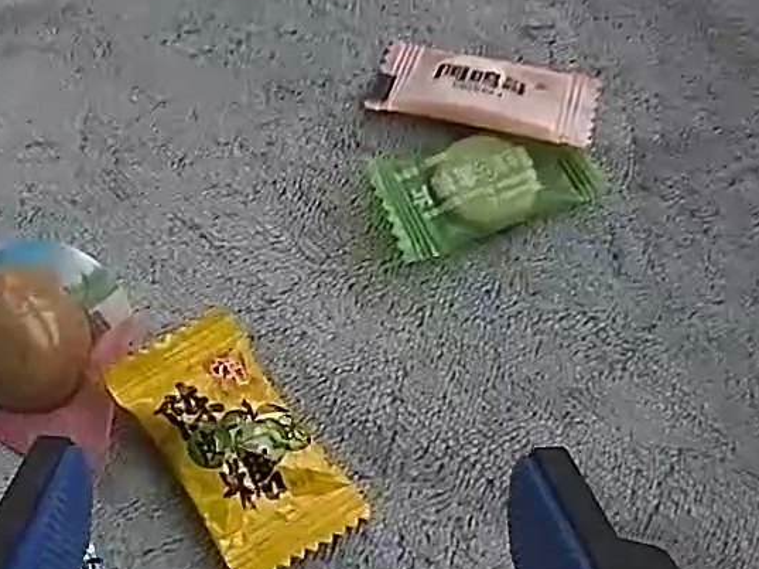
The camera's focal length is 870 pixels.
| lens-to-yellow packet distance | 15 centimeters |
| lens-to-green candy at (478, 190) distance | 17 centimeters |
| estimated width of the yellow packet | 2 centimeters |
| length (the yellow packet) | 5 centimeters |
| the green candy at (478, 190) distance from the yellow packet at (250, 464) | 7 centimeters |
